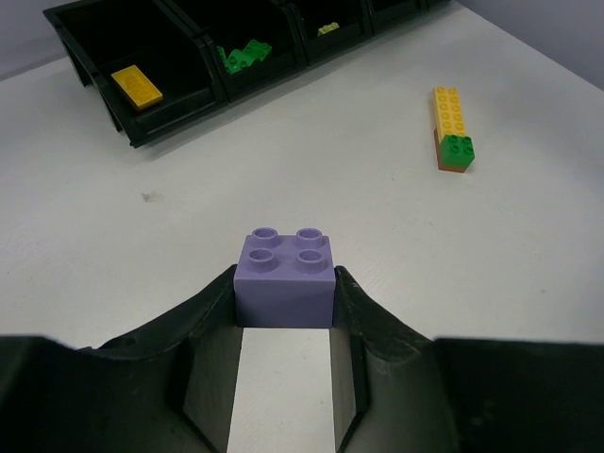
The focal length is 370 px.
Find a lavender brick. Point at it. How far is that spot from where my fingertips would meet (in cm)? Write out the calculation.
Where the fingertips would meet: pixel (284, 274), depth ≈ 14.9 cm
Lavender brick: pixel (285, 267), depth ≈ 11.8 cm
Ahead = object depth − fingertip depth = 11.8 − 14.9 = -3.1 cm
Right of the fingertips ≈ 0.1 cm
Down from the fingertips ≈ -0.6 cm
Total distance = √(ahead² + right² + down²) = √((-3.1)² + 0.1² + (-0.6)²) = 3.2 cm
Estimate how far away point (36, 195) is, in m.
0.38
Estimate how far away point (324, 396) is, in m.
0.31
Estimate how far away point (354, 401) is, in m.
0.07
